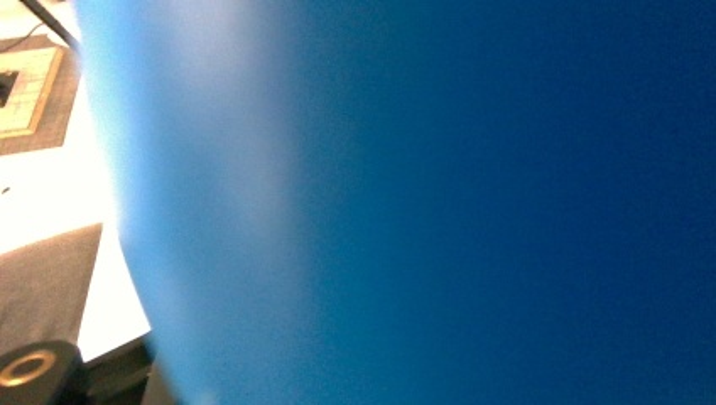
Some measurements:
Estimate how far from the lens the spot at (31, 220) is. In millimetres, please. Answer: Its depth is about 822 millimetres.
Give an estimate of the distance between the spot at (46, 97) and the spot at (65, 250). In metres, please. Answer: Around 0.940 metres, point to point.
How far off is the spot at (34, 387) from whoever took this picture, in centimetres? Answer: I'd say 5.7 centimetres.
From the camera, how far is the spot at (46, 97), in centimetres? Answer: 100.8 centimetres, roughly.
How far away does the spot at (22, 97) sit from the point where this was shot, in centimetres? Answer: It's 100.9 centimetres away.
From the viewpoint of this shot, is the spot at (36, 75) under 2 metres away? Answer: yes
